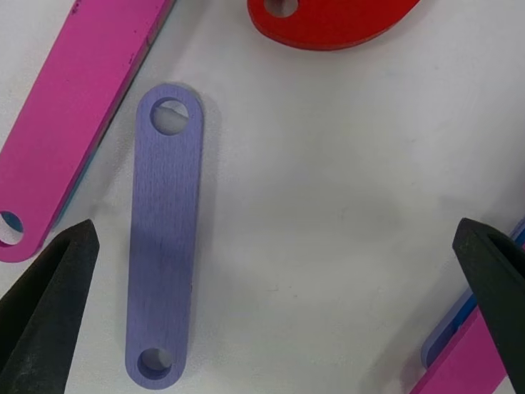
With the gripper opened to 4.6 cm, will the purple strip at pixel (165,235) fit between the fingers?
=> Yes
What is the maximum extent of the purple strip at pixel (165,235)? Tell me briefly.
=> close to 8.9 cm
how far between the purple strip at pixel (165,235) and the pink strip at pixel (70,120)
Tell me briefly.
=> Around 3.9 cm, point to point.
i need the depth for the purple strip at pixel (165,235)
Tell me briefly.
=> Depth: 13.0 cm.
